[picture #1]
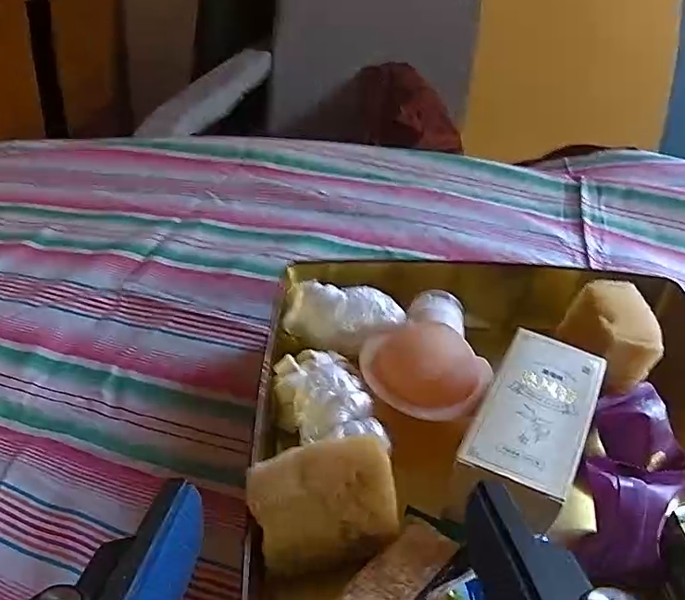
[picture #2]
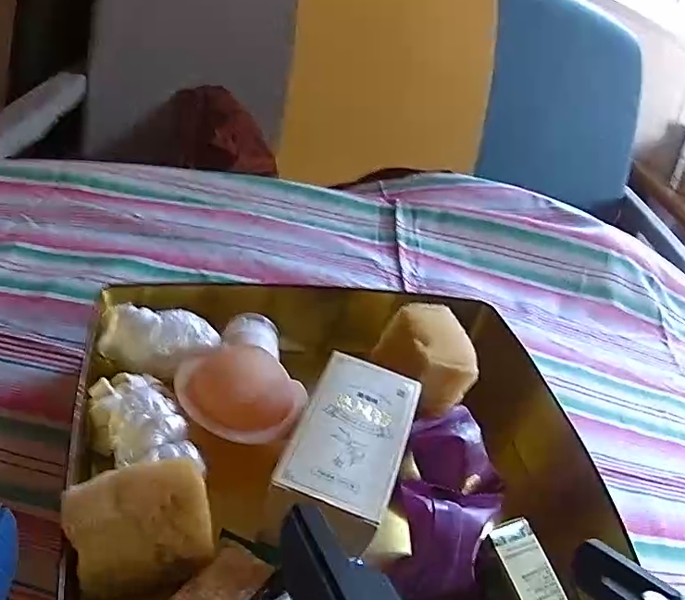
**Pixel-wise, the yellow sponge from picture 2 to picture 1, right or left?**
right

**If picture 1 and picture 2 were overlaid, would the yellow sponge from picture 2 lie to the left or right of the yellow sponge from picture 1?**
left

